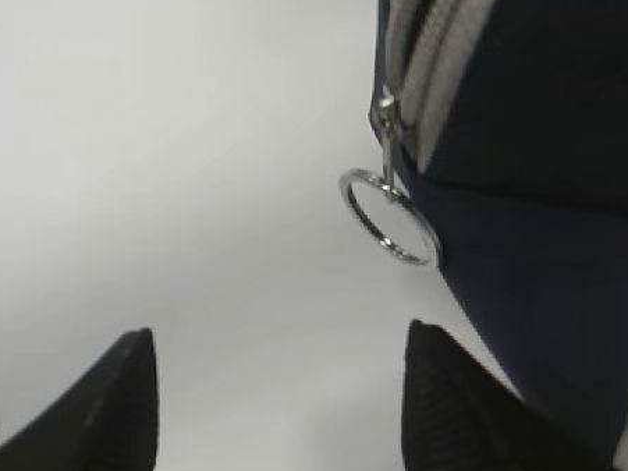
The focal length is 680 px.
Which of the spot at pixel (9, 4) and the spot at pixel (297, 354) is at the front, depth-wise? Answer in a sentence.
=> Of the spot at pixel (297, 354) and the spot at pixel (9, 4), the one nearer the lens is the spot at pixel (297, 354).
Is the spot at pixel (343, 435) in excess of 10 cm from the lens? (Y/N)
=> Y
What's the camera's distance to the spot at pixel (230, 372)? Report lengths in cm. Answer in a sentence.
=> The z-distance from the camera to the spot at pixel (230, 372) is 22.4 cm.
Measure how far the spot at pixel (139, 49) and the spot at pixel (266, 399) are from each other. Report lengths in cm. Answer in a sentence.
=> Going straight from the spot at pixel (139, 49) to the spot at pixel (266, 399) covers 16.6 cm.
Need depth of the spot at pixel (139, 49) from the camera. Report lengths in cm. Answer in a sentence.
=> The picture puts the spot at pixel (139, 49) at a depth of 29.6 cm.
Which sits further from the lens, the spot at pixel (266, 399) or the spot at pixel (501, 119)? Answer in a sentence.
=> Of the two, the spot at pixel (501, 119) and the spot at pixel (266, 399), the farther is the spot at pixel (266, 399).
